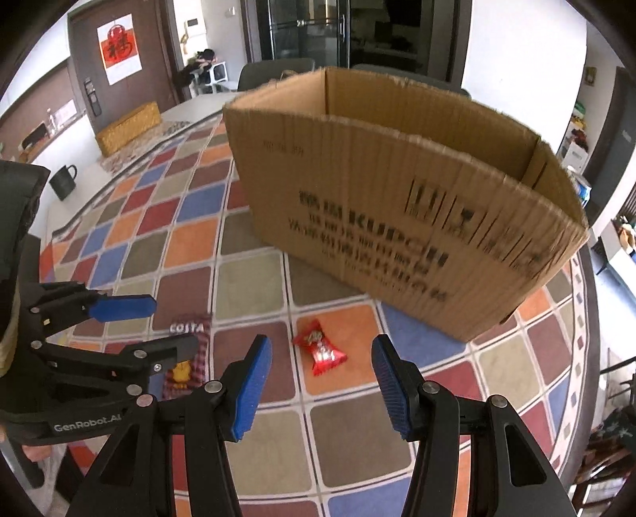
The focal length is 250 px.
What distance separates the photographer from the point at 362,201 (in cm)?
13.2

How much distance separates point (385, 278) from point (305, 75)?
203 millimetres

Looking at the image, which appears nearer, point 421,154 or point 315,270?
point 421,154

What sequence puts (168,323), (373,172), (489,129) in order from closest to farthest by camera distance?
1. (373,172)
2. (489,129)
3. (168,323)

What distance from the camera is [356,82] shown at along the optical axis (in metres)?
0.191

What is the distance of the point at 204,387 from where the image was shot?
7.3cm

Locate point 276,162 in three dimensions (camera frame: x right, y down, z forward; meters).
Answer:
(-0.029, -0.072, 0.145)

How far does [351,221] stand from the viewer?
15.0cm

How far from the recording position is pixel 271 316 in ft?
0.680

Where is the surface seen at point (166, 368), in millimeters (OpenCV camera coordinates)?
(-88, 54, 111)

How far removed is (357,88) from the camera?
196 millimetres

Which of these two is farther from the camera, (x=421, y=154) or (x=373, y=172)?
(x=373, y=172)

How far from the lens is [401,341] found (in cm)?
19.0

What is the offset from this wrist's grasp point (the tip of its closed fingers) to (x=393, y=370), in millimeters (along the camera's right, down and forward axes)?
(27, 1, -42)

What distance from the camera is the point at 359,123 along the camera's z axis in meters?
0.096

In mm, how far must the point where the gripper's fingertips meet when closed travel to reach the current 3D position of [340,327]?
73

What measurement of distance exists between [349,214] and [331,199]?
0.047 ft

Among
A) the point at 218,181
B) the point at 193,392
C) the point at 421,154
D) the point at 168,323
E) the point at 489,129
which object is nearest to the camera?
the point at 193,392

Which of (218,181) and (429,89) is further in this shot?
(218,181)

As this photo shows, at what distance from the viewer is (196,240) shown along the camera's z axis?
0.263 meters

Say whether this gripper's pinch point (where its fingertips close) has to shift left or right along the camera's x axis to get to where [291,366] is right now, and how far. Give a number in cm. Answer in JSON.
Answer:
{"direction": "left", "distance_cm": 2.4}

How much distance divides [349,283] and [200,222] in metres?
0.204

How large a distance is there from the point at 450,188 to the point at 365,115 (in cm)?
17.9

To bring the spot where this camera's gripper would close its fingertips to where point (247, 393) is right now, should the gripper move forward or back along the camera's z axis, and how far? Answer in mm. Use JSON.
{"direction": "back", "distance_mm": 49}

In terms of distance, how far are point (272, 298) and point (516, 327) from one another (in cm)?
24.6

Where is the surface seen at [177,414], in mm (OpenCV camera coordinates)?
(-49, 48, 63)

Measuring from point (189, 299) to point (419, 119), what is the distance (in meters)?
0.286
